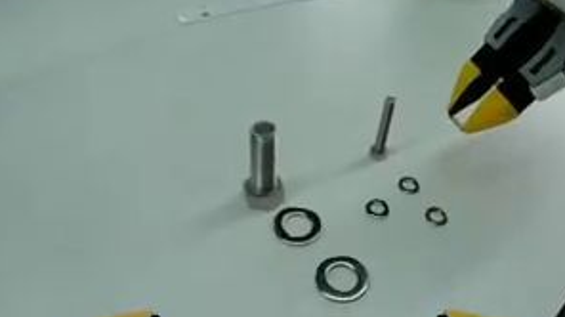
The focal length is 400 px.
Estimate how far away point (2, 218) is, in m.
0.280
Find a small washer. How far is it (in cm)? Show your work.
Location: (340, 262)
Edge pixels: (315, 278), (367, 278)
Size in the image = 367 − 315 = 52 px
True size ≈ 3.6 cm
Depth = focal length × true size / size in the image = 400 × 3.6 / 52 = 27.7 cm
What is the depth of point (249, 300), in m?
0.249
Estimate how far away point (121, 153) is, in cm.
35.2
